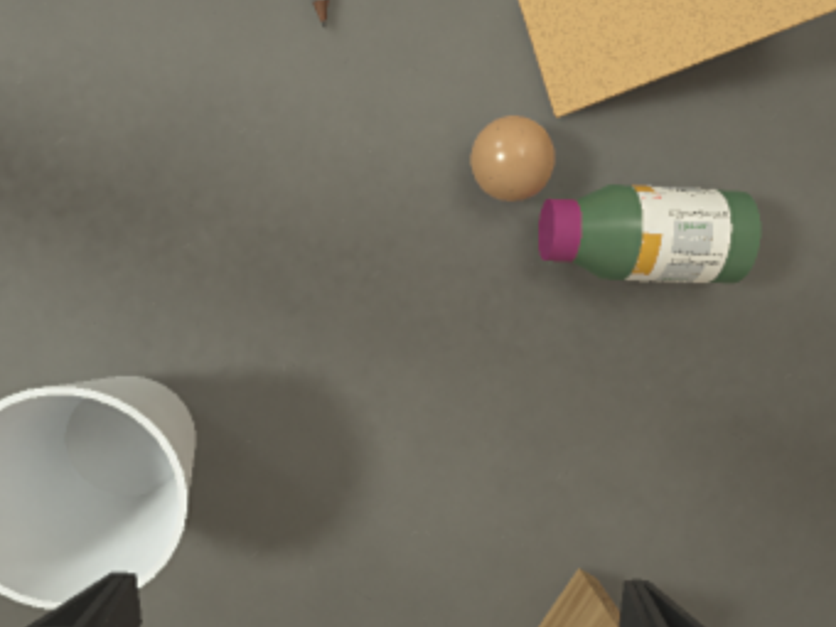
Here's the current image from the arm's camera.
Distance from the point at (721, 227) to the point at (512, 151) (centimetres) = 10.4
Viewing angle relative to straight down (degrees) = 9
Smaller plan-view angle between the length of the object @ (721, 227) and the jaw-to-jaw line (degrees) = 1
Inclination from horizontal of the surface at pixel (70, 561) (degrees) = 80
